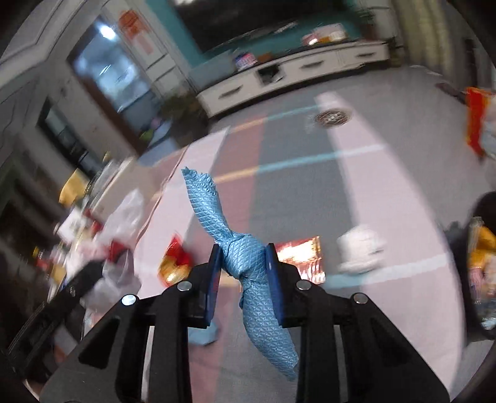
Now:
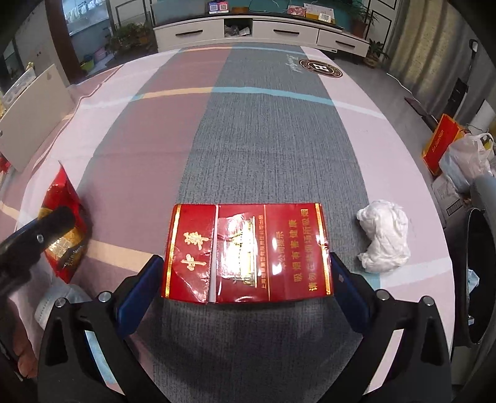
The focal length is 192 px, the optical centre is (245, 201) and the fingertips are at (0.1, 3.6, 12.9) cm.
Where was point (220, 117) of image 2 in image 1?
[263, 192]
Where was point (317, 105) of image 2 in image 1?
[326, 162]
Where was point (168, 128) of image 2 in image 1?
[234, 204]
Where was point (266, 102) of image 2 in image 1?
[290, 173]
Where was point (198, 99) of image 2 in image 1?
[248, 180]
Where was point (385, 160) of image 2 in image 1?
[377, 190]
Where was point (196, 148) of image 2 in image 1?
[252, 216]
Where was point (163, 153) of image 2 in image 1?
[234, 221]
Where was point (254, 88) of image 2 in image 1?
[282, 161]
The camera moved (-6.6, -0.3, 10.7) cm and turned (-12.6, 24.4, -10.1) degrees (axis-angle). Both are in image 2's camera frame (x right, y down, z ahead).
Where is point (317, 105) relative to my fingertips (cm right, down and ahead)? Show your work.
Same point in image 1: (326, 162)
Lens distortion: large, but it mostly cancels out here
Corrected for the turn = (326, 162) rotated by (12.6, -24.4, 10.1) degrees = (251, 128)
Shift in x = 251 − 317 = -66 px
Pixels from centre = 251 − 245 = 6 px
Depth = (focal length × move right − pixels from centre × move ahead) ÷ shift = (192 × (-6.6) − 6 × 10.7) ÷ (-66) = (-1267.2 − 64.2) ÷ (-66) = -1331.4 ÷ (-66) = 20.2 cm
Right of the camera ≈ 8.8 cm
Down from the camera ≈ -11.7 cm
Offset = (right, down, depth) − fingertips = (8.8, -11.7, 20.2) − (0.1, 3.6, 12.9) = (8.7, -15.3, 7.3) cm
Is that point where the fingertips would close? no
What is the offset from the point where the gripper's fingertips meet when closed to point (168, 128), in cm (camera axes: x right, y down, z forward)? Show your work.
Same point in image 1: (234, 204)
Lens distortion: too large to triangulate
Estimated depth ≈ 17.1 cm
Right of the camera ≈ -7.7 cm
Down from the camera ≈ -7.3 cm
Offset = (right, down, depth) − fingertips = (-7.7, -7.3, 17.1) − (0.1, 3.6, 12.9) = (-7.8, -10.9, 4.2) cm
Is that point where the fingertips would close? no
